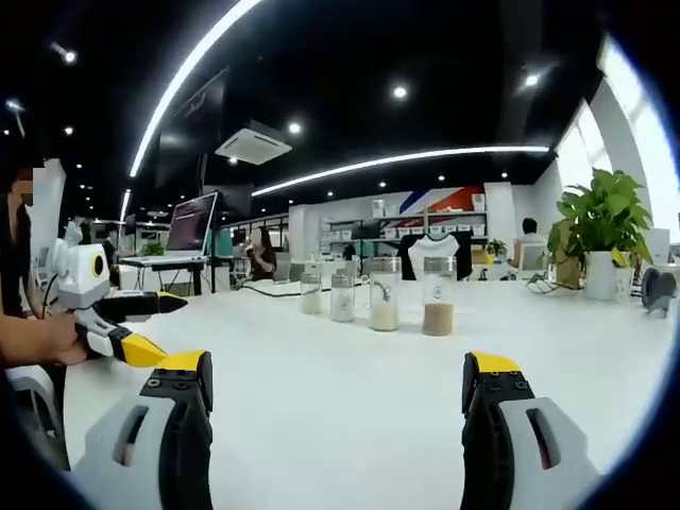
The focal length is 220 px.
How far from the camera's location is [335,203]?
19.068ft

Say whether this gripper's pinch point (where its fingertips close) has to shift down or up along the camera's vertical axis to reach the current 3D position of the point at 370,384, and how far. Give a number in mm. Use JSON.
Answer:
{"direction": "down", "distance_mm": 72}

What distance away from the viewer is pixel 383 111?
2.699 m

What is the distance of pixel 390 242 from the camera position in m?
5.441

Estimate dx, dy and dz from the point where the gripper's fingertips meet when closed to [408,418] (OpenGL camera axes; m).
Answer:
(0.043, -0.071, -0.006)

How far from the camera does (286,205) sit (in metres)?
5.703

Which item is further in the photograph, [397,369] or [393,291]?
[393,291]

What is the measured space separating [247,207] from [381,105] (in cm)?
226.1

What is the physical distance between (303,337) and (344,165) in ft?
15.309

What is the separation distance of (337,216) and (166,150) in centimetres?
511.8

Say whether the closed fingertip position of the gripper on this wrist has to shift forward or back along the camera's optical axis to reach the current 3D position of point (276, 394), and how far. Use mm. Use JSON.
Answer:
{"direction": "forward", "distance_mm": 44}

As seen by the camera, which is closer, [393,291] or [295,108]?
[393,291]

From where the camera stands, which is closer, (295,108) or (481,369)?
(481,369)

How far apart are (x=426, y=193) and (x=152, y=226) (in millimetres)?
7328

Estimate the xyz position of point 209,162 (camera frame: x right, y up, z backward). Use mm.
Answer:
(-2525, 1835, -3635)

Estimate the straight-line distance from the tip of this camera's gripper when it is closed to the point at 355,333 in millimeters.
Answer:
236

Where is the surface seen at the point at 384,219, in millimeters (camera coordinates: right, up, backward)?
(1125, 868, -5351)

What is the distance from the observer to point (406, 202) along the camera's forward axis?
17.653 feet

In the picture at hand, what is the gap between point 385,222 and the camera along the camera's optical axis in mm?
5515

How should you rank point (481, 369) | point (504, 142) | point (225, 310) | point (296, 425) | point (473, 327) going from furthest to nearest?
point (504, 142) > point (225, 310) > point (473, 327) > point (296, 425) > point (481, 369)

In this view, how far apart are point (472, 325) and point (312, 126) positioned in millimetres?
3544

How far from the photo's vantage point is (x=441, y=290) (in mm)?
310

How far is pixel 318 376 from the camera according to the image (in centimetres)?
21.1

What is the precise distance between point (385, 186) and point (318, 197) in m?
1.763

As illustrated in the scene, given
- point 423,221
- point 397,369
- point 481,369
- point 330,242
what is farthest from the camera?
point 330,242

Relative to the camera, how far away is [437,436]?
0.106 m

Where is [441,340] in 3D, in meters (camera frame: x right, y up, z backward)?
(0.153, -0.126, -0.289)
